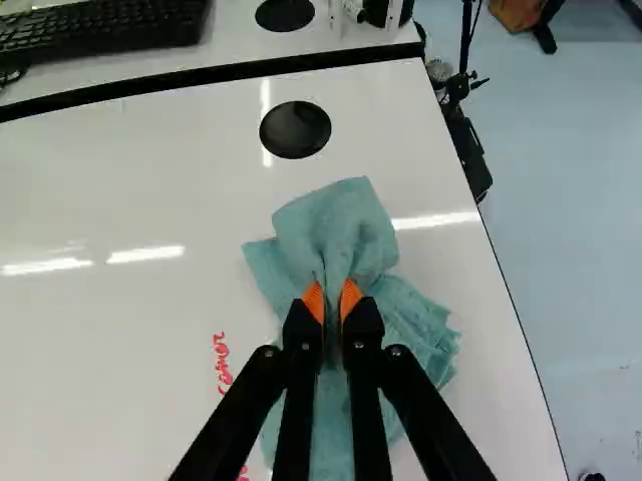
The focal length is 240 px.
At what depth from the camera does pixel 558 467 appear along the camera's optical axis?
192mm

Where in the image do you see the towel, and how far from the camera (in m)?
[346, 235], 0.156 m

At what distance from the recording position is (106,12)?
1.097 ft

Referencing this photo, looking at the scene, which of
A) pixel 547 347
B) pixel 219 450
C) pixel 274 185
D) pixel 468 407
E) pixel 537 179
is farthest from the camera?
pixel 537 179

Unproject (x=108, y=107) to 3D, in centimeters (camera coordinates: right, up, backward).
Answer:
(-30.1, 19.4, -31.8)

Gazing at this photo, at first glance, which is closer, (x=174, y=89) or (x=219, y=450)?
(x=219, y=450)

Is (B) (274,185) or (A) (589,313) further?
(A) (589,313)

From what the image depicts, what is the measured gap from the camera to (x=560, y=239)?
1047 mm

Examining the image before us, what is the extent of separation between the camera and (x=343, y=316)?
0.13 metres

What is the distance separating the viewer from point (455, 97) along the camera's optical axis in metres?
0.81

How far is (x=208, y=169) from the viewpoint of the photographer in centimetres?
28.5

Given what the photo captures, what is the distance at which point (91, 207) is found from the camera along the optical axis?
0.892ft

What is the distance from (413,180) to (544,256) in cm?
112.9

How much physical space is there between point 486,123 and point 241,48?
1.35 meters

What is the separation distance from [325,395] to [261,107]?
1.096ft

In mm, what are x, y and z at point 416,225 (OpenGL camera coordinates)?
(94, 26, -260)

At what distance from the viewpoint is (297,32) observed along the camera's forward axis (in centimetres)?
34.8

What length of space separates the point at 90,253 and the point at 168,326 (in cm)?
12.6
